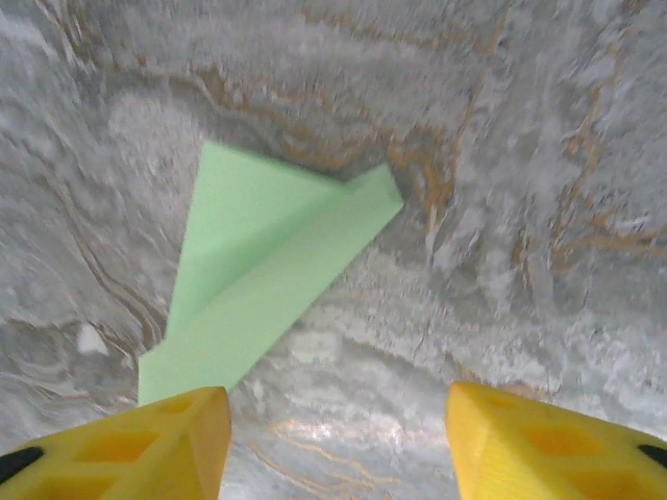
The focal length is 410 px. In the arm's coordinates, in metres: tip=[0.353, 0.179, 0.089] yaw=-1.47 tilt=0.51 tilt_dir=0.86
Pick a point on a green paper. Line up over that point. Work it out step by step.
Green paper: pixel (274, 229)
Spot straight below the gripper: (404, 325)
Error right in the picture: about -0.054 m
Error up in the picture: about 0.039 m
Picture right, in the arm's axes = (cos(yaw), sin(yaw)) = (cos(-1.47), sin(-1.47)) = (0.101, -0.995)
Picture up, in the arm's axes = (-sin(yaw), cos(yaw)) = (0.995, 0.101)
Move = error right * picture right + error up * picture up = -0.054 * (0.101, -0.995) + 0.039 * (0.995, 0.101) = (0.033, 0.058) m
New position = tip + move = (0.353, 0.179) + (0.033, 0.058) = (0.386, 0.237) m
Distance to move = sqrt(0.033^2 + 0.058^2) = 0.067 m
Lined up before moving (within 0.02 m)? 0.067 >= 0.02, so no
